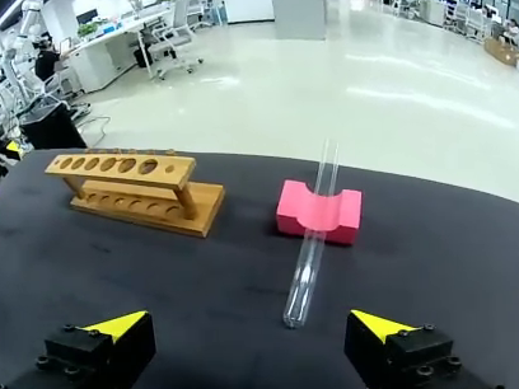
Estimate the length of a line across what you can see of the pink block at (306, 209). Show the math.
Actual span ≈ 8.0 cm
Opposite edges: (277, 205), (360, 219)
Span in the image = √((360 − 277)² + (219 − 205)²) = 84 px
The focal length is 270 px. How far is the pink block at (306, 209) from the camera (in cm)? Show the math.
Distance from the camera = focal length × actual span / span in the image = 270 × 8.0 / 84 = 25.7 cm
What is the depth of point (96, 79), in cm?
276.2
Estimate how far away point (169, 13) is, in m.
2.629
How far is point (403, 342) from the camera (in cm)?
6.7
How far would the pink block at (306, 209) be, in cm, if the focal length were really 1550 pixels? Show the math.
Distance from the camera = focal length × actual span / span in the image = 1550 × 8.0 / 84 = 147.6 cm
